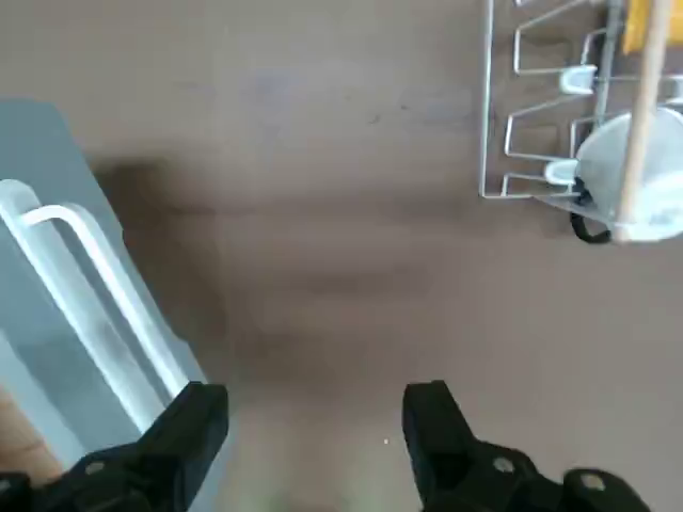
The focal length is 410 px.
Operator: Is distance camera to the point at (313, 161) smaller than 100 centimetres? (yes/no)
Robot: yes
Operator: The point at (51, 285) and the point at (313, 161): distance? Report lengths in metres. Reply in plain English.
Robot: Straight-line distance, the point at (51, 285) to the point at (313, 161): 0.302 metres.
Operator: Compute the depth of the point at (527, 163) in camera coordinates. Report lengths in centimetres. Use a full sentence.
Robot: The range from the camera to the point at (527, 163) is 47.7 centimetres.
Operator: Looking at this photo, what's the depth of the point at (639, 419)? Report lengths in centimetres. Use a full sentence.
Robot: From where the picture was taken, the point at (639, 419) is about 58.8 centimetres away.
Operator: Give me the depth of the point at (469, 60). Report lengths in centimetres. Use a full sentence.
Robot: The camera is separated from the point at (469, 60) by 44.4 centimetres.
